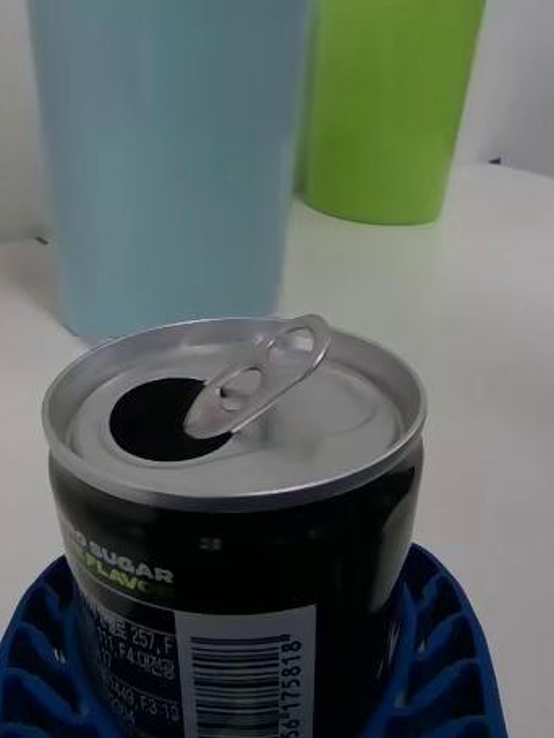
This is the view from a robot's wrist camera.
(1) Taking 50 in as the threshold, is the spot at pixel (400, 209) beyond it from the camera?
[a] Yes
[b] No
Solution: b
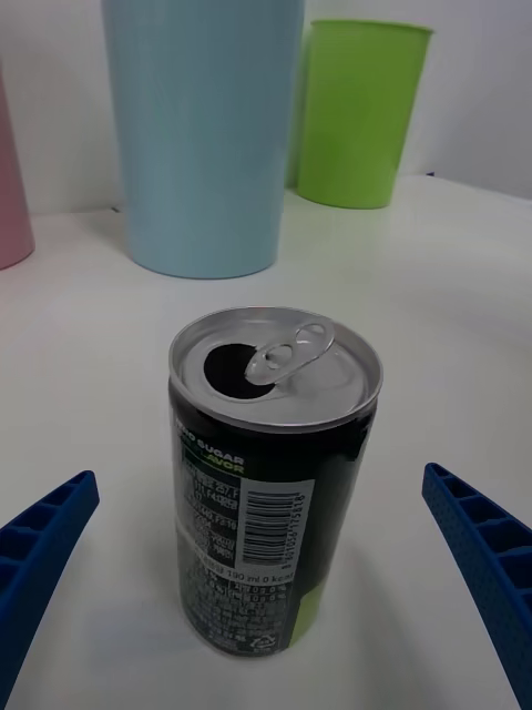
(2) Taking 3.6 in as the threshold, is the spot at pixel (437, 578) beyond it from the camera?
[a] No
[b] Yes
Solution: b
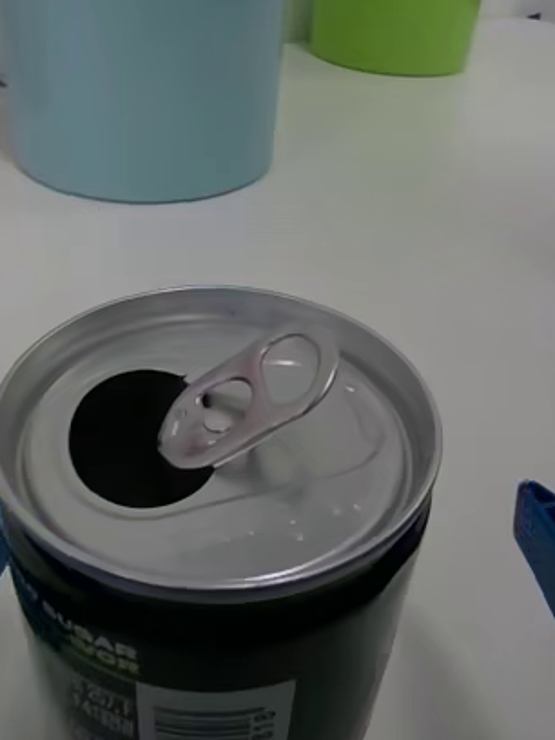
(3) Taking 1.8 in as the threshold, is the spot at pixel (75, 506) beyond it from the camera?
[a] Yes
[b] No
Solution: a
